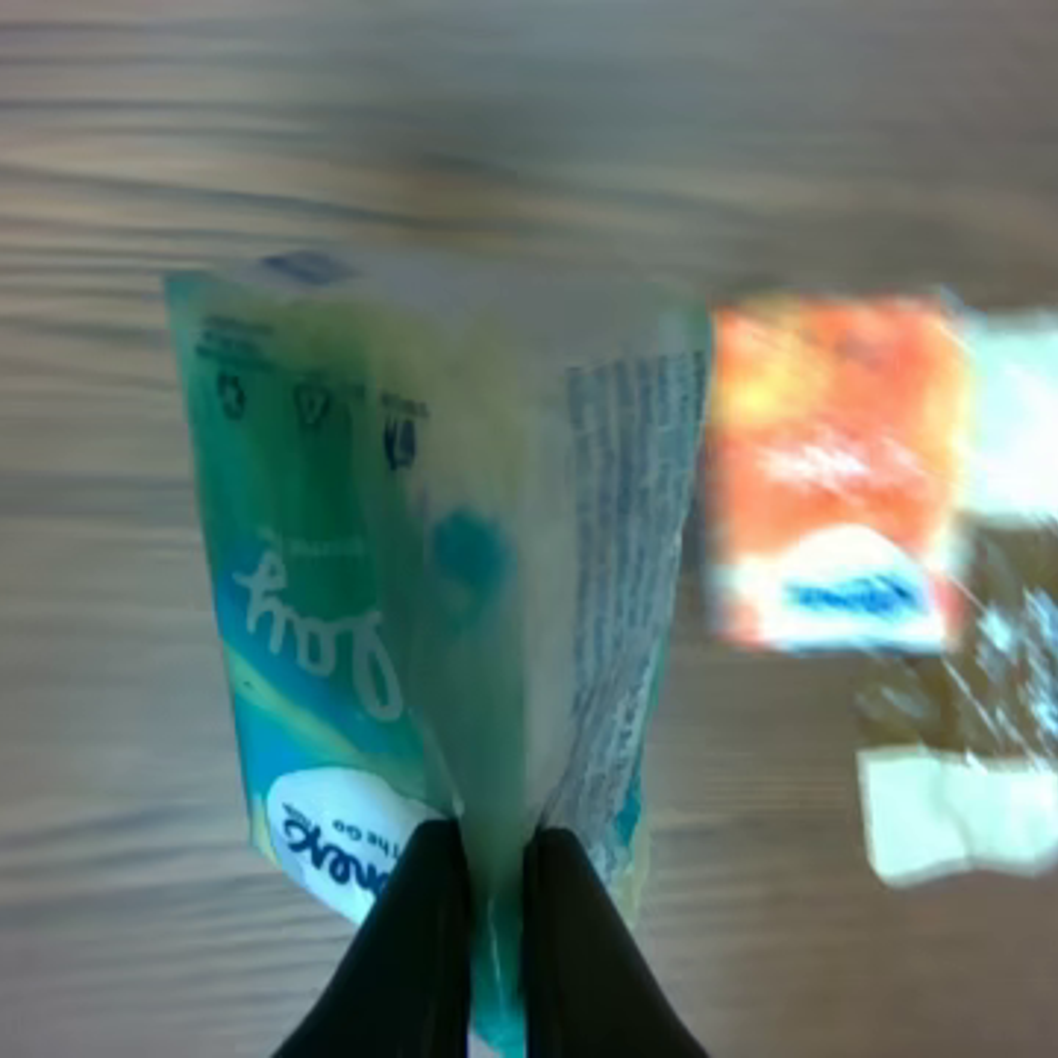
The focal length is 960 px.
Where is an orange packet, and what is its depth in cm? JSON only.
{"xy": [841, 371], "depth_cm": 21.0}
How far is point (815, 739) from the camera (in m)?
0.25
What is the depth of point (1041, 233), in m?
0.21
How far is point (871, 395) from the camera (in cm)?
21.1
